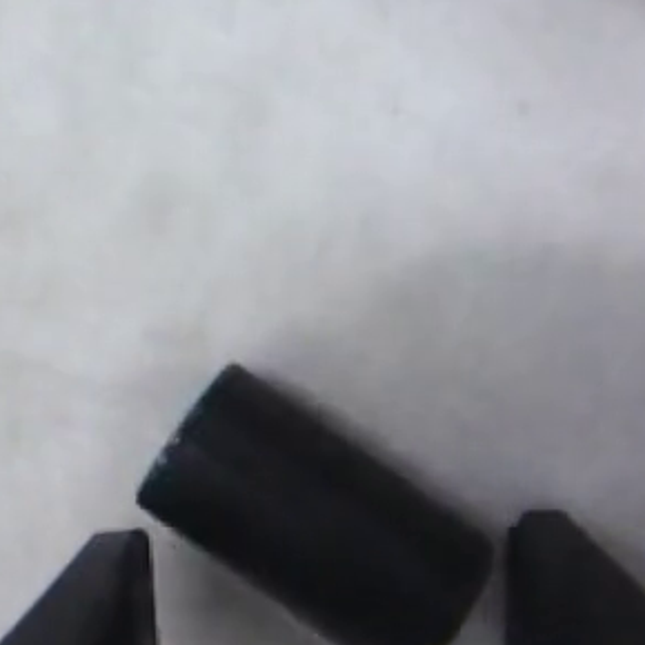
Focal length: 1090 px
Determine the physical width of the loose black sleeve. Report lengths in cm. No need to be exact.
2 centimetres
Give me a length estimate for the loose black sleeve. Report lengths in cm. No need to be exact.
3 centimetres
In this picture, how far from the camera is the loose black sleeve? Report lengths in cm. No need to be exact.
11 centimetres
